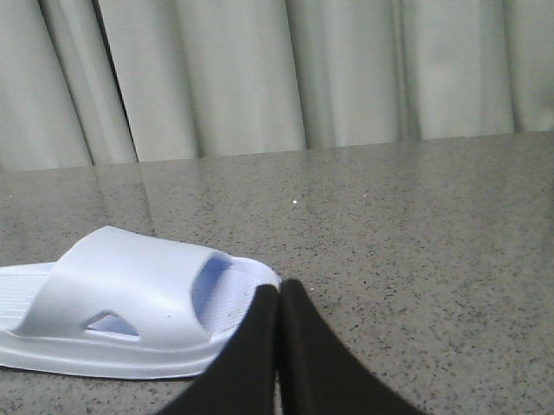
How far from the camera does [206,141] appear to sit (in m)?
0.665

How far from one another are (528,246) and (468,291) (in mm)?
79

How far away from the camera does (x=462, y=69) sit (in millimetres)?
584

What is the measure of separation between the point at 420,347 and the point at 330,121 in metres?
0.444

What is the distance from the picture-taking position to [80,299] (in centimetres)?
22.5

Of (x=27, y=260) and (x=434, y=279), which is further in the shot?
(x=27, y=260)

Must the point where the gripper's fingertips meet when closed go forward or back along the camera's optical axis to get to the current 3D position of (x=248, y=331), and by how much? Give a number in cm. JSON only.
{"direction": "back", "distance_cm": 3.1}

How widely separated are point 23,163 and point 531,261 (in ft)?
2.349

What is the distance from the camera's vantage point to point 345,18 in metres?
0.569

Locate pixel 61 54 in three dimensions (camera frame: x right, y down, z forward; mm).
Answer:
(-319, -212, 625)

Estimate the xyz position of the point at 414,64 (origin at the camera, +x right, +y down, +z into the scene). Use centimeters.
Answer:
(18.7, -18.8, 59.7)

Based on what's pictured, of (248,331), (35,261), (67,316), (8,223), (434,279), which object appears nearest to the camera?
(248,331)

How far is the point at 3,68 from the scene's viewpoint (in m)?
0.635

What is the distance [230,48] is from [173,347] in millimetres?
486

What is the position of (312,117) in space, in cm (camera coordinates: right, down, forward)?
(4.7, -12.1, 63.1)

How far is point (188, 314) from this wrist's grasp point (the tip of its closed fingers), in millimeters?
119

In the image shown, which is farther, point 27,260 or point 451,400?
point 27,260

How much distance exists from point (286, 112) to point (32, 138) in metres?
0.401

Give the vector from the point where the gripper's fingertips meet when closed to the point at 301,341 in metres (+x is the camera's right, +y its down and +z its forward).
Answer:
(0.003, -0.004, -0.035)

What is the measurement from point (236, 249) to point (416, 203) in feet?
0.586

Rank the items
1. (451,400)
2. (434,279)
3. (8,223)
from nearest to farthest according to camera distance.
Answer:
(451,400) → (434,279) → (8,223)

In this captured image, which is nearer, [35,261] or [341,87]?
[35,261]

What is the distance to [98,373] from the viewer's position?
0.230m

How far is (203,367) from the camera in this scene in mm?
221

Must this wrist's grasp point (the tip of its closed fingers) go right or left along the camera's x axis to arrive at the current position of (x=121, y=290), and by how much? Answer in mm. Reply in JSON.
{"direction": "left", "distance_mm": 86}

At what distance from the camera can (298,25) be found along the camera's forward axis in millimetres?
589

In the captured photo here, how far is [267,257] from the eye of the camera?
34.0cm
